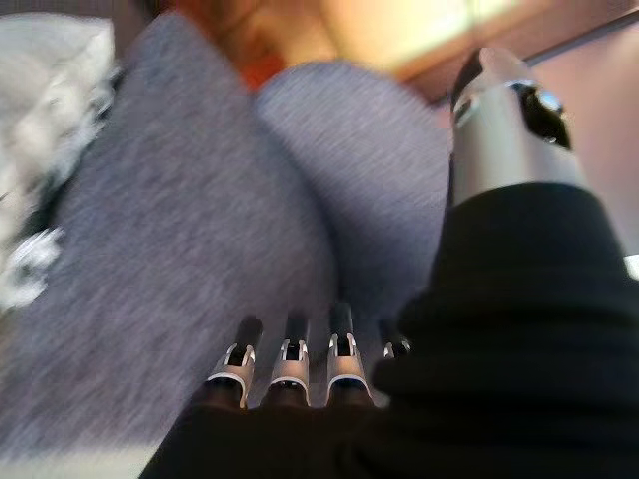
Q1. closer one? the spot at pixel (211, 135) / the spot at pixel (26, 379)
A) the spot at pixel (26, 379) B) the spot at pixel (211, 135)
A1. A) the spot at pixel (26, 379)

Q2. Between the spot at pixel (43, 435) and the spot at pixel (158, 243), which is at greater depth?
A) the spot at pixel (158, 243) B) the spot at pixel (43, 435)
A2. A) the spot at pixel (158, 243)

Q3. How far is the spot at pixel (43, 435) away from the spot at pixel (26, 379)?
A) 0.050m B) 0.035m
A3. A) 0.050m

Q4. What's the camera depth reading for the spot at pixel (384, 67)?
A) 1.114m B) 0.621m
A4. A) 1.114m

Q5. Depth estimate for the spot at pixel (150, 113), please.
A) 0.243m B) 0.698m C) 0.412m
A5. C) 0.412m

